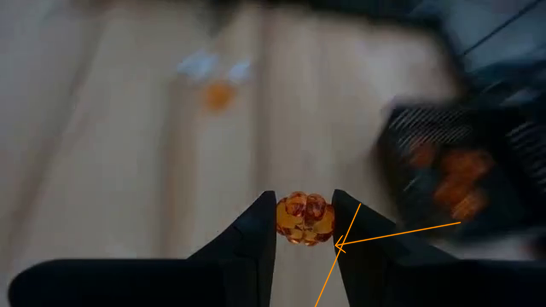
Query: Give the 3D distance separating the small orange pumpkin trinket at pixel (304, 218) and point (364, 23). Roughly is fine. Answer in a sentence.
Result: The small orange pumpkin trinket at pixel (304, 218) and point (364, 23) are 13 in apart.
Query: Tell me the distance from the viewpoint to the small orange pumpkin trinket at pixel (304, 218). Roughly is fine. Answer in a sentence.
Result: The range from the camera to the small orange pumpkin trinket at pixel (304, 218) is 4 in.
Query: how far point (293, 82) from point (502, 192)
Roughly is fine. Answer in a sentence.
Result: Measured in 3D, the distance from point (293, 82) to point (502, 192) is 9 in.
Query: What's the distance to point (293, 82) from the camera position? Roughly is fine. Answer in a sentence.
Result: The z-distance from the camera to point (293, 82) is 11 in.
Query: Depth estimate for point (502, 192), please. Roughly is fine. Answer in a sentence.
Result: Point (502, 192) lies at roughly 10 in from the camera.
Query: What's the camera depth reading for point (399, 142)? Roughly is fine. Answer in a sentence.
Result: The image puts point (399, 142) at a depth of 8 in.
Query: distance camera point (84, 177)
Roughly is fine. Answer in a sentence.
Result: The camera sees point (84, 177) at a depth of 7 in.
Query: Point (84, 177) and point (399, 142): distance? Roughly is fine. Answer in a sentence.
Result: A straight line from point (84, 177) to point (399, 142) would be 9 in long.
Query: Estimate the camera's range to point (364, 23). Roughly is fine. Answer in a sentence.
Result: Along the camera's viewing axis, point (364, 23) is 14 in out.
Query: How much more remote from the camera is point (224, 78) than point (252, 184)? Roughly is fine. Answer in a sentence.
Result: The distance from the camera to point (224, 78) minus the distance to point (252, 184) comes out to 2 in.
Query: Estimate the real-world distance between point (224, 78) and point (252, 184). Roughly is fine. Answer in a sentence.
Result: Point (252, 184) lies at a distance from point (224, 78) of about 4 in.
